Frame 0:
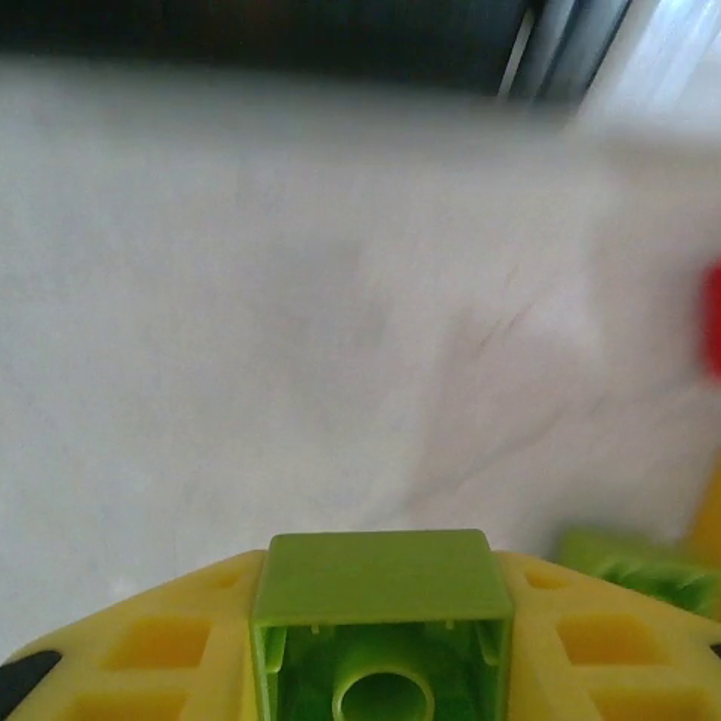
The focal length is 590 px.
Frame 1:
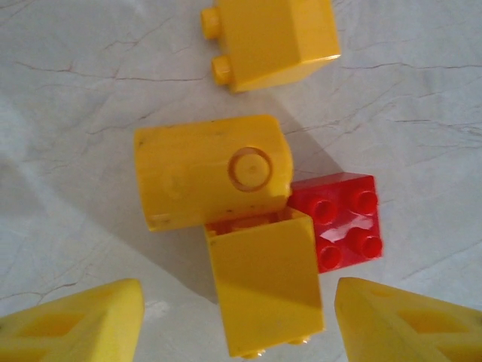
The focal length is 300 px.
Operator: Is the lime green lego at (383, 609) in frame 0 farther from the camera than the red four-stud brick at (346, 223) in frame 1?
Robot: Nope.
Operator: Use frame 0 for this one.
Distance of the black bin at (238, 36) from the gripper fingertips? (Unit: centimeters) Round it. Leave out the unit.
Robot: 9
